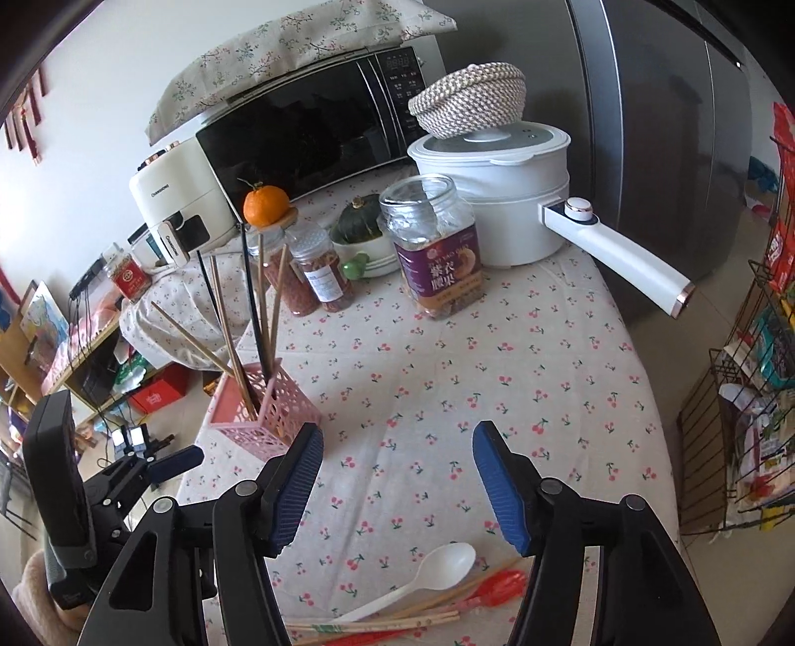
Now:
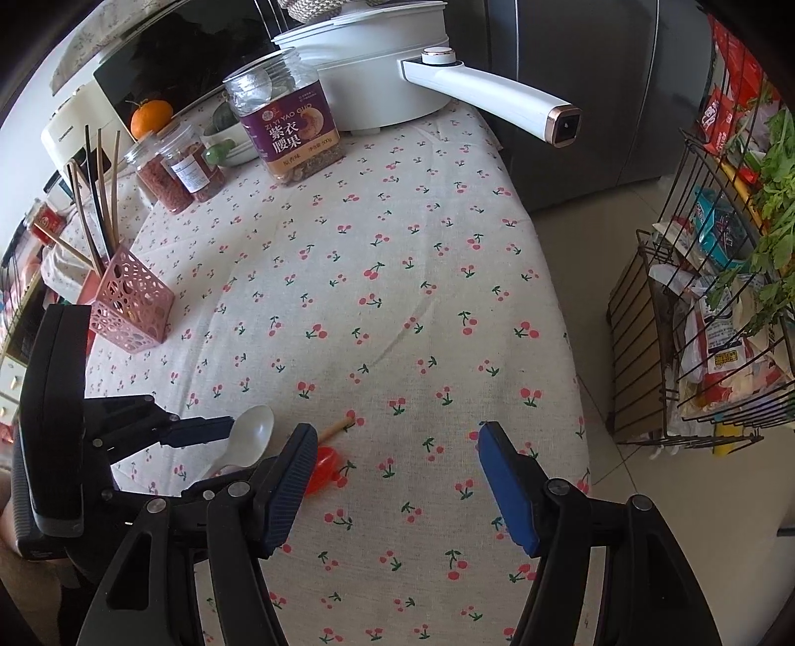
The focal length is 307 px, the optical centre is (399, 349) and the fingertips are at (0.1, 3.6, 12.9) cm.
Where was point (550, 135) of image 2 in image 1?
[676, 313]
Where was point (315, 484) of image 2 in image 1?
[504, 597]
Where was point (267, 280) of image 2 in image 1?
[438, 423]
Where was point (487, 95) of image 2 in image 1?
[628, 266]
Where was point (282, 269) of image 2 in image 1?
[452, 415]
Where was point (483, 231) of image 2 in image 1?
[617, 389]
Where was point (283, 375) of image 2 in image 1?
[470, 515]
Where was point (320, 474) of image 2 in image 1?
[508, 588]
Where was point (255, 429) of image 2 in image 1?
[453, 561]
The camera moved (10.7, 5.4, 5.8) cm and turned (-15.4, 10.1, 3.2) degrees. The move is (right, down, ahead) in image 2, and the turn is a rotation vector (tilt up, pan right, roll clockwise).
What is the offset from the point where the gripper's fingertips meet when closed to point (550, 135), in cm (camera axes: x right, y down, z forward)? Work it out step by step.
Match in image 1: (676, 313)
Lens distortion: too large to triangulate
Depth: about 16.7 cm
Right of the camera: about 11.3 cm
Down from the camera: about -16.0 cm
Offset = (right, down, depth) - fingertips = (11.3, -16.0, 16.7) - (0.1, 3.6, 12.9) = (11.2, -19.6, 3.8) cm
Is that point where the fingertips would close? no
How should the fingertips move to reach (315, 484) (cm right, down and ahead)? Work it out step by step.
Match in image 1: (504, 597)
Lens distortion: too large to triangulate
Depth: about 16.8 cm
Right of the camera: about -5.1 cm
Down from the camera: about 8.2 cm
Offset = (right, down, depth) - fingertips = (-5.1, 8.2, 16.8) - (0.1, 3.6, 12.9) = (-5.2, 4.6, 3.9) cm
Is that point where the fingertips would close? no
